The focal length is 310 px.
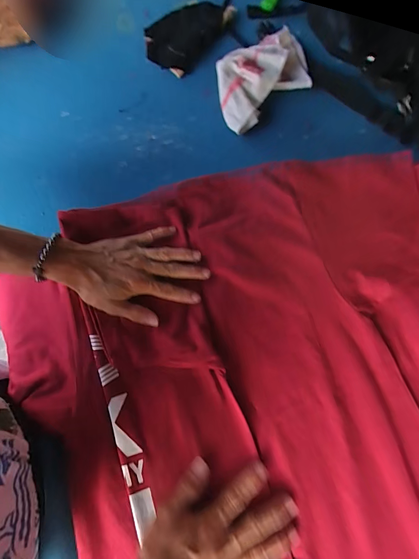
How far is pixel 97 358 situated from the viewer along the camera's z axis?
1.263ft

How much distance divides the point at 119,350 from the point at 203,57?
523 millimetres

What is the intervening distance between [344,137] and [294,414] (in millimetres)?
436

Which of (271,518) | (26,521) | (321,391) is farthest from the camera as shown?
(321,391)

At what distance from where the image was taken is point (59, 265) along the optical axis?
36.5 centimetres

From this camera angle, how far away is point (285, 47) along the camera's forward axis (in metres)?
0.543

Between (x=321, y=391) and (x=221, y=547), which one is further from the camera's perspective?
(x=321, y=391)

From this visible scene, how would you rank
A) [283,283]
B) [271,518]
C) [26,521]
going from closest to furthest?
[26,521] → [271,518] → [283,283]

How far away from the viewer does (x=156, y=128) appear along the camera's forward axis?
496mm

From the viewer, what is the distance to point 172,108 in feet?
1.658

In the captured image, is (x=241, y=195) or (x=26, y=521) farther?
(x=241, y=195)

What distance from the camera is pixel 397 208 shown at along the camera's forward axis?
0.434m

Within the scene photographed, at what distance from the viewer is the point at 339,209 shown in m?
0.431

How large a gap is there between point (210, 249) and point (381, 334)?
24.8 cm

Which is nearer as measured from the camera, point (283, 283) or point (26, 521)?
point (26, 521)

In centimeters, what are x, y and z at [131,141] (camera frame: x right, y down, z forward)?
(-12.1, -21.4, 48.7)

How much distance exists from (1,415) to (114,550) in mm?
188

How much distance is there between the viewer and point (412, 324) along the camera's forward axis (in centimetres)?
39.8

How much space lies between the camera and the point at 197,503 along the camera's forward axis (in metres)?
0.334

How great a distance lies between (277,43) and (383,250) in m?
0.391

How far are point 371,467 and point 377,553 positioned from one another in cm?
8.4

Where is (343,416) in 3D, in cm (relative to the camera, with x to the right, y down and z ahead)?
(16.0, 16.3, 37.3)

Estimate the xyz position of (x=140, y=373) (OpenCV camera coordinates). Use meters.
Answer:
(-0.084, 0.114, 0.380)
